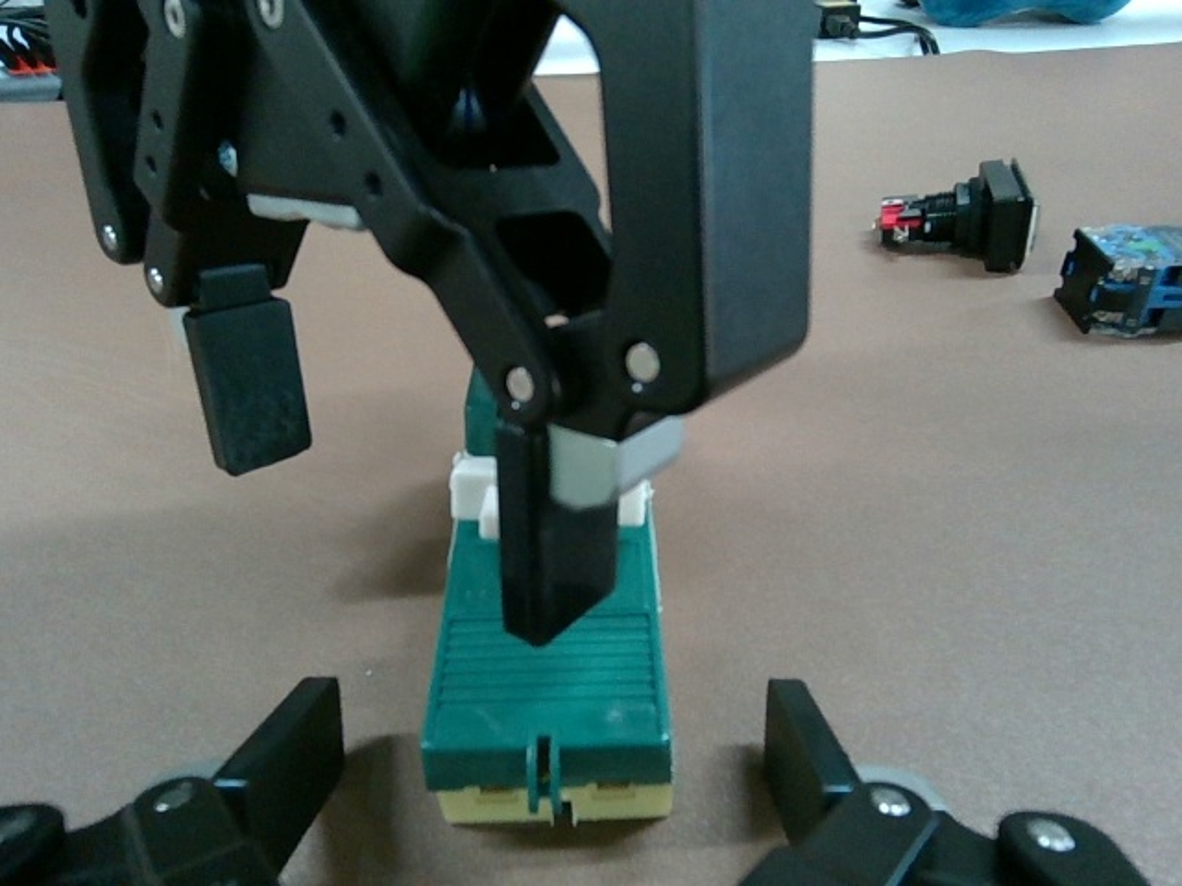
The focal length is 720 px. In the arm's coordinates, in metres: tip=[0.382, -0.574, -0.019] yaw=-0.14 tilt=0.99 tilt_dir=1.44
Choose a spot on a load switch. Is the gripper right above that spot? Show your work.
Load switch: pixel (547, 693)
Going straight down, the gripper lands at: (551, 721)
Gap right in the picture ≈ 0.003 m
Gap up in the picture ≈ -0.021 m, ignoring height (the point only appears above the landing spot because of the viewpoint)
Picture right, in the arm's axes = (cos(yaw), sin(yaw)) = (cos(-0.14), sin(-0.14)) = (0.990, -0.140)
Picture up, in the arm's axes = (-sin(yaw), cos(yaw)) = (0.140, 0.990)
Move = gap right × picture right + gap up × picture up = 0.003 × (0.990, -0.140) + (-0.021) × (0.140, 0.990) = (0.000, -0.021) m
Goal = tip + move = (0.382, -0.574) + (0.000, -0.021) = (0.382, -0.595) m
Distance to move = √(0.000² + (-0.021)²) = 0.021 m
Lined up (within 0.02 m)? 0.021 ≥ 0.02, so no
